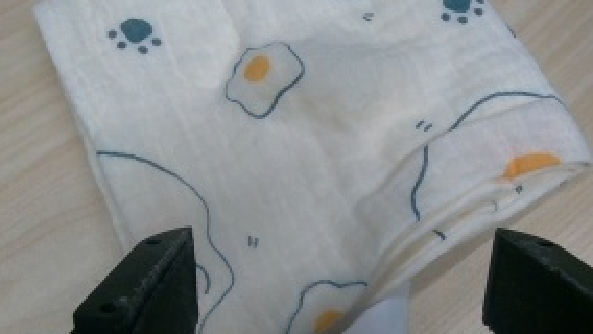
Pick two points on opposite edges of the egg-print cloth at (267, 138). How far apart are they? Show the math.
Actual size ~ 15.4 cm
Edge pixels: (107, 201), (517, 40)
Apparent size = sqrt((517 - 107)**2 + (201 - 40)**2) = 440 px
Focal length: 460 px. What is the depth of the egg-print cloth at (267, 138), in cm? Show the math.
Distance from the camera = focal length * actual size / apparent size = 460 * 15.4 / 440 = 16.1 cm
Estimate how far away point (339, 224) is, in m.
0.143
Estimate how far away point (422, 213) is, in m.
0.137
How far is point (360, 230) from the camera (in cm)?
14.1
